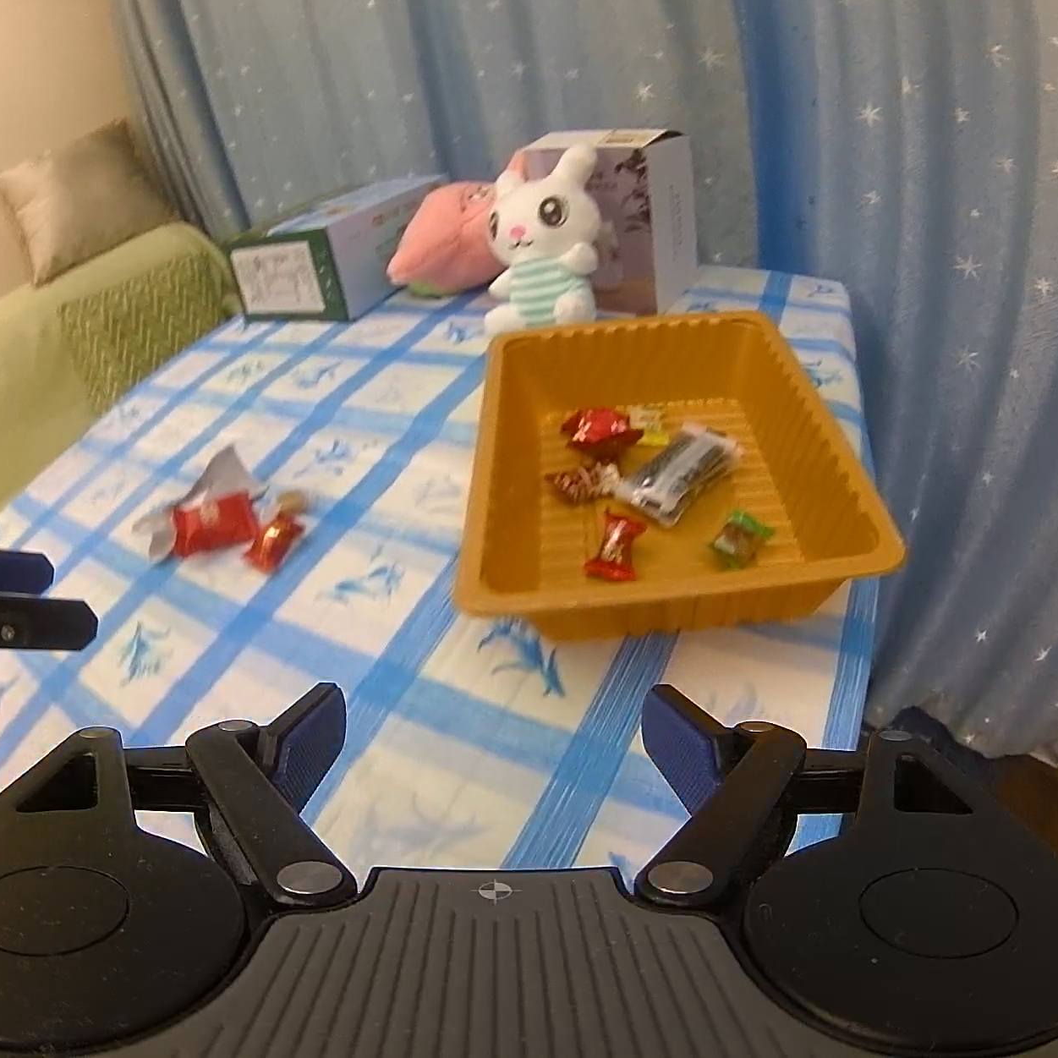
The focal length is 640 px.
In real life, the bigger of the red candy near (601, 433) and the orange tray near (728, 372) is the orange tray.
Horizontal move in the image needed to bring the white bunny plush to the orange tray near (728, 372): right.
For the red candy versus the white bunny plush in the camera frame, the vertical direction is down.
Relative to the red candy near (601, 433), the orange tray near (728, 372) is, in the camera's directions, 11.1 centimetres right, 6.0 centimetres up and 4.6 centimetres forward.
